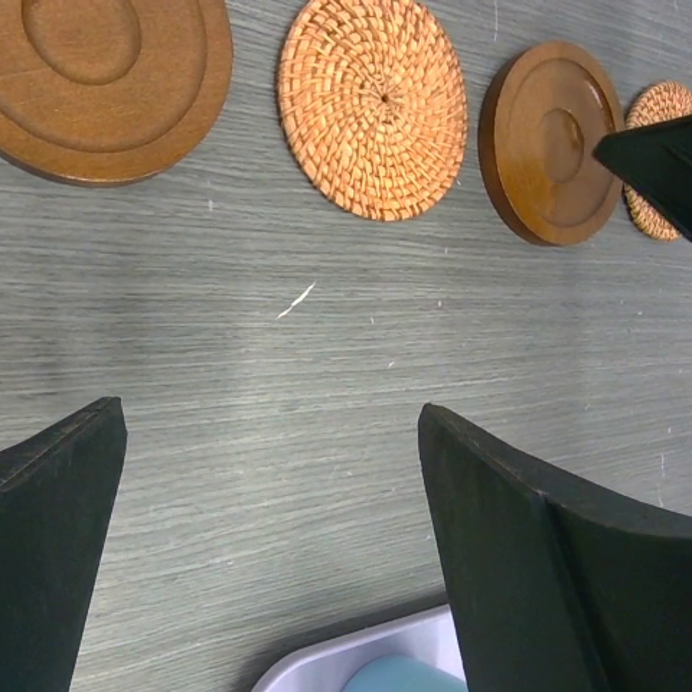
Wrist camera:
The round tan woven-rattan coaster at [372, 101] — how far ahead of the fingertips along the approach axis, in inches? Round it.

~7 in

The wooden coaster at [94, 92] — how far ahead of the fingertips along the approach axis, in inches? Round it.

~5 in

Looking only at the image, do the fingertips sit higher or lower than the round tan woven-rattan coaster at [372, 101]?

Lower

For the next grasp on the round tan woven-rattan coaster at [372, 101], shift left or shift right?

Right

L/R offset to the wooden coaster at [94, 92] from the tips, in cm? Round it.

Left by 6 cm

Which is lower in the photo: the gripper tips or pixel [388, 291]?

The gripper tips

